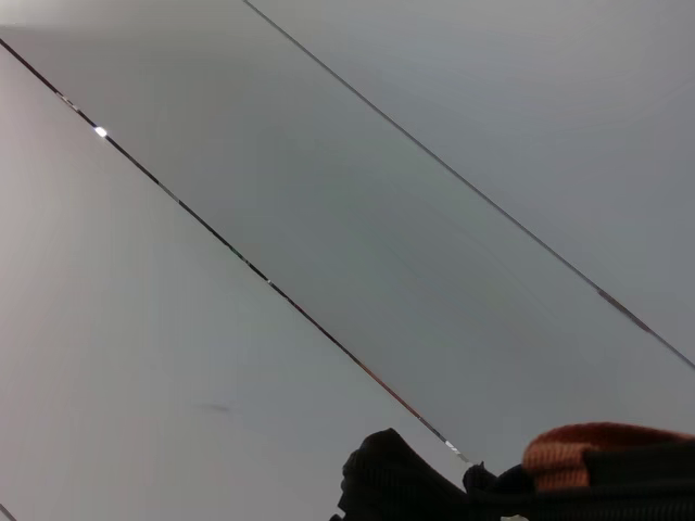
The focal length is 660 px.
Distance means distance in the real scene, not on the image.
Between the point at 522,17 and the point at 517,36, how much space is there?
0.047 ft

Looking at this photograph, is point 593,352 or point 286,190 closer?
point 593,352

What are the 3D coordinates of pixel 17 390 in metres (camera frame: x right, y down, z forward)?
(-0.400, 0.152, 0.788)

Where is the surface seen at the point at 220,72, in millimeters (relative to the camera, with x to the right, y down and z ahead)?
(-144, -205, 713)

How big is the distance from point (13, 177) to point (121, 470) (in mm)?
431

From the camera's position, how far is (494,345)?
2.294 ft

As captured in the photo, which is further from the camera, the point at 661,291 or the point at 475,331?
the point at 475,331

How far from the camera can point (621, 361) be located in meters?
0.601

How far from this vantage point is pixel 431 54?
1.723 feet

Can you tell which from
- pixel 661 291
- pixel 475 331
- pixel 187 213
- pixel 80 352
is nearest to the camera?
pixel 661 291

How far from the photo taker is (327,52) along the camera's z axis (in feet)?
1.951

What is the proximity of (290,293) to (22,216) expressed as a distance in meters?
0.371

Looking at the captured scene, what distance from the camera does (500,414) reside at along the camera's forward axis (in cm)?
76.9

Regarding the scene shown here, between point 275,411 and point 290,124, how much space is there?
36.7 cm

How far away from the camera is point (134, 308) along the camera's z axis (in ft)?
2.818

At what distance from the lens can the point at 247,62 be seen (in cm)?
67.5

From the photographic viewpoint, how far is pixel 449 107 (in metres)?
0.547

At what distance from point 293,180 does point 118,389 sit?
338mm

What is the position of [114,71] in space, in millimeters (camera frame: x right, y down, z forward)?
(-308, -245, 850)

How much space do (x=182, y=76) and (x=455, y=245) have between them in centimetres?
37.5

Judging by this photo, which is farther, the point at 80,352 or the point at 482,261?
the point at 80,352

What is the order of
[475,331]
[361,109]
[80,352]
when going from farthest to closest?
[80,352], [475,331], [361,109]

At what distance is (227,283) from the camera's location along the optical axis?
90.0 cm
